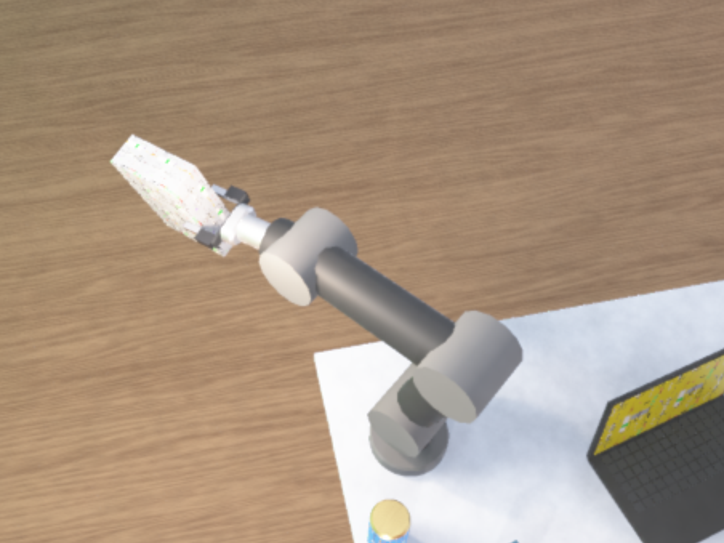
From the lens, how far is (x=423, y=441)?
1.352m

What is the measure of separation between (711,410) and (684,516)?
0.718 ft

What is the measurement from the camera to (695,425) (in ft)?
5.031

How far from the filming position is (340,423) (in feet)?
5.004

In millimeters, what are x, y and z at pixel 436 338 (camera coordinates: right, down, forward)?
(104, 95, 1167)

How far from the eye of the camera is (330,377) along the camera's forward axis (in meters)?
1.579

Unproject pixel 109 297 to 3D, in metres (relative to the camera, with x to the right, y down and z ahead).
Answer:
(-0.854, 0.087, 2.751)

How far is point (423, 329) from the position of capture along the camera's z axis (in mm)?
1177

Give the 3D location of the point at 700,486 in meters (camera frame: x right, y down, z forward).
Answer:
(0.590, 0.375, 1.469)

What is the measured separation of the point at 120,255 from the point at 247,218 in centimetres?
162.6

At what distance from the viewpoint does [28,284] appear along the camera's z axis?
9.090 ft

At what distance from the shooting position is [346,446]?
4.924 feet

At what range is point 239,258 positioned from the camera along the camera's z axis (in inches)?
112.47

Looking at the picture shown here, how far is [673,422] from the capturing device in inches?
60.50
